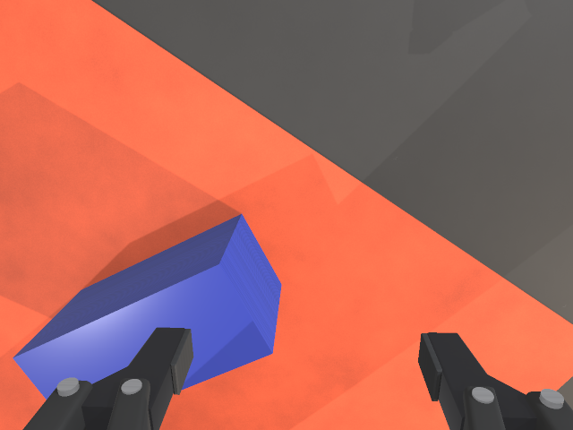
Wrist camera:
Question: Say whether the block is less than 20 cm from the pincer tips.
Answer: Yes.

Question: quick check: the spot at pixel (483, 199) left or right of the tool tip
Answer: Right.

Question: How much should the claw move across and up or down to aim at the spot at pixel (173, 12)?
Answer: Left 7.5 cm, then up 10.0 cm.

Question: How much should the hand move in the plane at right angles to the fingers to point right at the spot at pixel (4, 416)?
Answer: Left 23.2 cm, then down 18.7 cm.

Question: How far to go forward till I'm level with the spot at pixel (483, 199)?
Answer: ~15.5 cm.

